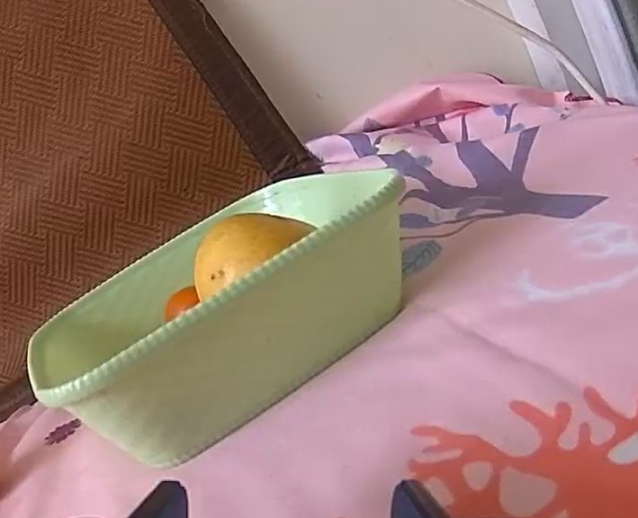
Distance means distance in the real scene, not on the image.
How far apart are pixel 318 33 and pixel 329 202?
0.265 m

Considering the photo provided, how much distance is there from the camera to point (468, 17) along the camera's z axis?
0.586 metres

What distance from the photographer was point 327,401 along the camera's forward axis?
0.243 m

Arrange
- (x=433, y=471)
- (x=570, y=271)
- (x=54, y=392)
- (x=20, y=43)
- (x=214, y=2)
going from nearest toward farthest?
(x=433, y=471) → (x=54, y=392) → (x=570, y=271) → (x=20, y=43) → (x=214, y=2)

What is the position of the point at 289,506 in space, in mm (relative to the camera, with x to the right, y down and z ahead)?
(-9, 75, 195)

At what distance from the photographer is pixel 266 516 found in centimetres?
19.5

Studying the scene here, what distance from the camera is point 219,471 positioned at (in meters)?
0.231

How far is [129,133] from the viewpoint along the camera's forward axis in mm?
507

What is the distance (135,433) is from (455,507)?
0.411ft

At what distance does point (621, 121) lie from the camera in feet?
1.233

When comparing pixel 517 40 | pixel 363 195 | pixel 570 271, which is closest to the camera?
pixel 570 271

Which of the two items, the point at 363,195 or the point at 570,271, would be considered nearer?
the point at 570,271

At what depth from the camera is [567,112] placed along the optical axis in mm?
468

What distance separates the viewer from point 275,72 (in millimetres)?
553

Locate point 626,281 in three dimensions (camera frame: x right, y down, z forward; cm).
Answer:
(11.0, 0.6, 22.2)

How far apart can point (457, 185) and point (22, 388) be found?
1.110 feet

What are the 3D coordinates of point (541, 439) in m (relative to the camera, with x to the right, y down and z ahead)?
(0.062, 0.048, 0.173)

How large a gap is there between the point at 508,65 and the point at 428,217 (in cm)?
30.3

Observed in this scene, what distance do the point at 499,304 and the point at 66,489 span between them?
0.658 feet

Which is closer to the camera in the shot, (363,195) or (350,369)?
(350,369)

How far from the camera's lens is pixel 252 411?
0.254 metres

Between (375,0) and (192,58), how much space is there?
17.3 cm

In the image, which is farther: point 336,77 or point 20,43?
point 336,77
